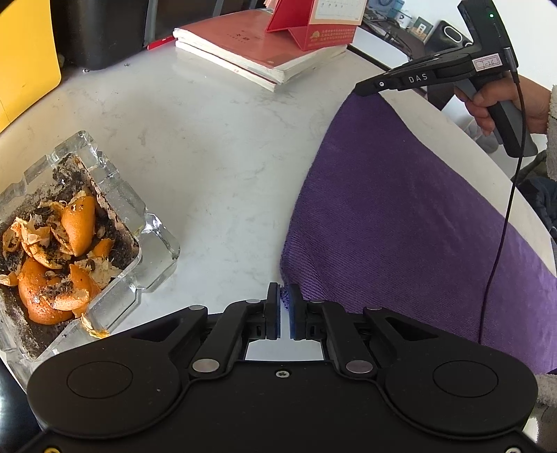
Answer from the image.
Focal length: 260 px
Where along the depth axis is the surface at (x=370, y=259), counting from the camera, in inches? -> About 8.6 in.
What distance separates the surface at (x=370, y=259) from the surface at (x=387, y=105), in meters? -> About 0.266 m.
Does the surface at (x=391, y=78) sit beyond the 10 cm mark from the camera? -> Yes.
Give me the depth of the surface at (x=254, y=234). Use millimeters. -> About 201 mm.
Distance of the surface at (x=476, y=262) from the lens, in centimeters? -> About 26.4 cm.
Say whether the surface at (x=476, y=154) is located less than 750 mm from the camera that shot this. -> Yes.
